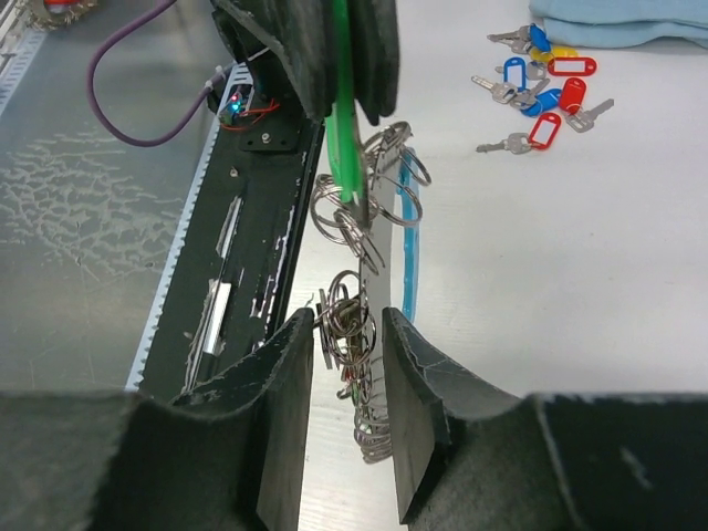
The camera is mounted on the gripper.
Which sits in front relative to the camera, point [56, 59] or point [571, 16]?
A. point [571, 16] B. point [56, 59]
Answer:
A.
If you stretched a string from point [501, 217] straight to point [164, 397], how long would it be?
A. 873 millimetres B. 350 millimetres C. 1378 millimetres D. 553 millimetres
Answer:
B.
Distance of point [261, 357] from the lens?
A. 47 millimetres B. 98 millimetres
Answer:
B.
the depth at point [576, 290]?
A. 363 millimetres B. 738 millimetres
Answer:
A.
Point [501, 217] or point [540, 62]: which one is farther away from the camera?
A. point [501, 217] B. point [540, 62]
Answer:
B.
